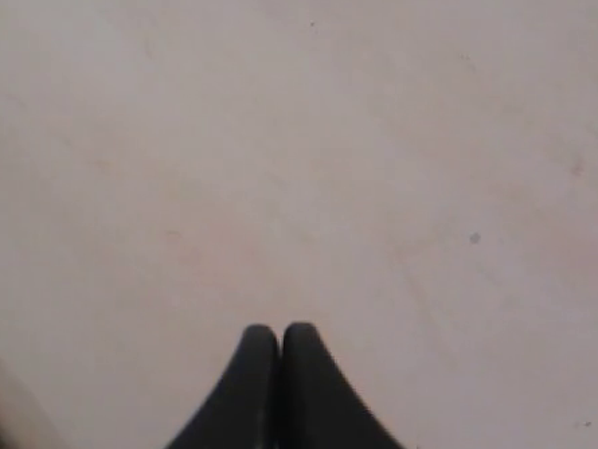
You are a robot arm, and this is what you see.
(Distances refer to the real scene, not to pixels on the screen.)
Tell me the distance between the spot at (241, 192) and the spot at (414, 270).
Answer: Approximately 0.088 m
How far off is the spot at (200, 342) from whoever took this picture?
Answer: Approximately 0.314 m
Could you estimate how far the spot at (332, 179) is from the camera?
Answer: Approximately 0.305 m
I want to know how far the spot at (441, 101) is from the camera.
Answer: Approximately 0.297 m
